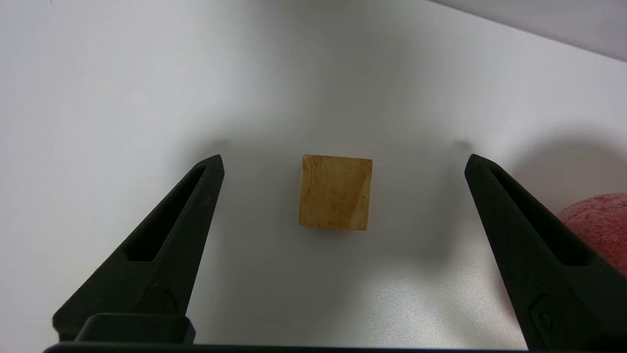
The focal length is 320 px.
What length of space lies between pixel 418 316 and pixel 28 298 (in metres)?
0.182

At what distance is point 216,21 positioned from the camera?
14.4 centimetres

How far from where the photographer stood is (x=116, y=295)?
64 millimetres

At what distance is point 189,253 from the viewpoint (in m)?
0.089

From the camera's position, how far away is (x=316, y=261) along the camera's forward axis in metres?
0.142

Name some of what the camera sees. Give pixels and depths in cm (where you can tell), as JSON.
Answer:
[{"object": "peach", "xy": [599, 226]}, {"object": "cube", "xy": [335, 192], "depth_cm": 11.6}]

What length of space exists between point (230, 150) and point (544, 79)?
14.0cm

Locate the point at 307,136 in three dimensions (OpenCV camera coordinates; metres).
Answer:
(-0.004, -0.019, 0.142)

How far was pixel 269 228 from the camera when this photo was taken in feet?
0.472

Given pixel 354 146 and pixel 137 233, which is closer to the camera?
pixel 137 233

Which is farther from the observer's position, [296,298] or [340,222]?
[296,298]

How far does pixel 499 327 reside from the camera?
0.449 ft

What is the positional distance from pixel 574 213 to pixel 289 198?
0.355 ft

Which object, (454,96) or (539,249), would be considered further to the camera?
(454,96)

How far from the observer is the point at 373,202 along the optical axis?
140mm

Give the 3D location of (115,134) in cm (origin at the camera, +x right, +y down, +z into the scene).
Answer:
(-9.4, -2.1, 14.8)

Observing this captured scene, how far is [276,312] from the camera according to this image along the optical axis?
5.66 inches
